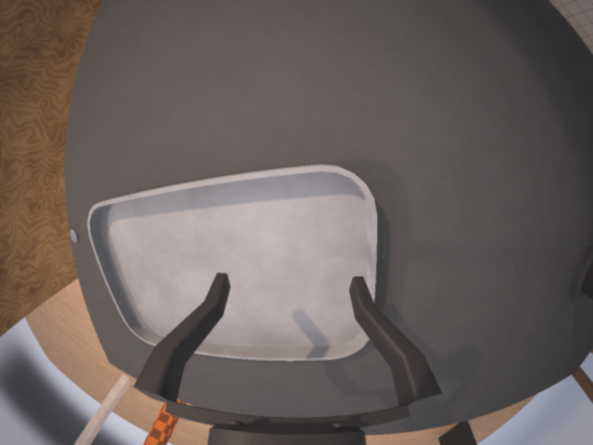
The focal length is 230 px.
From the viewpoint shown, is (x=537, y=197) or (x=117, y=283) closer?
(x=537, y=197)

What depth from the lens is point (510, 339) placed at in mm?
192

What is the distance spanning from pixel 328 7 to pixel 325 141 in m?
0.107

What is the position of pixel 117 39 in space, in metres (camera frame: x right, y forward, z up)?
(-0.176, 0.124, 0.179)

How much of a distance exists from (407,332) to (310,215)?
15.2cm

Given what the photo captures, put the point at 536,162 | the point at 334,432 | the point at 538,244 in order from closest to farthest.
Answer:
the point at 334,432
the point at 536,162
the point at 538,244

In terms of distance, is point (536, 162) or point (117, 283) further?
point (117, 283)

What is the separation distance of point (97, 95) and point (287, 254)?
243 millimetres

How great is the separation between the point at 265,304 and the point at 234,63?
19.1 cm

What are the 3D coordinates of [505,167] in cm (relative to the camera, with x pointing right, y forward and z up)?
(18.0, 13.7, 4.8)

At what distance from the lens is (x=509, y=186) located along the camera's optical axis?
0.141 metres

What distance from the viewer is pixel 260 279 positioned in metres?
0.178

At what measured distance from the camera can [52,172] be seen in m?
0.305

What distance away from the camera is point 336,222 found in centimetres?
16.0

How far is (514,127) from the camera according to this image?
0.411ft

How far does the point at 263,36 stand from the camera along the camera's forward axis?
12.7 centimetres

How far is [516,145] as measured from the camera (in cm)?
13.0
